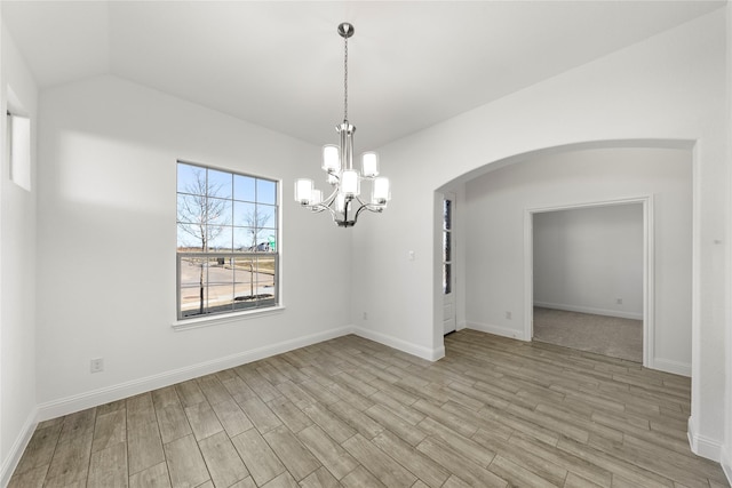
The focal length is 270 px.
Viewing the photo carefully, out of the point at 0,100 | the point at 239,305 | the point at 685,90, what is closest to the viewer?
the point at 0,100

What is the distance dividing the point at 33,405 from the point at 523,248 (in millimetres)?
5717

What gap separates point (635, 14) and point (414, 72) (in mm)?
1543

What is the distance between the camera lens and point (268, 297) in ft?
12.2

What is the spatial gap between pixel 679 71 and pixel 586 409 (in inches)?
110

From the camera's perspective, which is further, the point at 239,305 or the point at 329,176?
the point at 239,305

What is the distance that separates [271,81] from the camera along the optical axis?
2635 millimetres

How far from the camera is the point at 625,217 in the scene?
5.89 m

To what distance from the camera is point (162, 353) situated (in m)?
2.78

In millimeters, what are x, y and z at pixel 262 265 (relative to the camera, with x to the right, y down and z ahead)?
(-1394, 293, 3633)

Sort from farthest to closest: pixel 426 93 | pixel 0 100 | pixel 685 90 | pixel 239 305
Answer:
pixel 239 305
pixel 426 93
pixel 685 90
pixel 0 100

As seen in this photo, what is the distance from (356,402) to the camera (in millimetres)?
2520

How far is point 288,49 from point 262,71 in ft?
1.37

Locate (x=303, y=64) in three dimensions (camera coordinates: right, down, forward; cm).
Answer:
(-55, -159, 239)

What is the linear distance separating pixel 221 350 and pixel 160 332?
67 cm

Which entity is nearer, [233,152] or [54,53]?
[54,53]

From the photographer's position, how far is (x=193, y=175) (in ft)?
10.2

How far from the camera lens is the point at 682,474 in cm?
170

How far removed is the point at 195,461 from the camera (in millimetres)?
1822

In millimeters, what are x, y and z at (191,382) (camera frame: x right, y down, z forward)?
(-1866, 1481, 2887)

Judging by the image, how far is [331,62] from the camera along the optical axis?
2.35 meters

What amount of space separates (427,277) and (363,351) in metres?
1.37
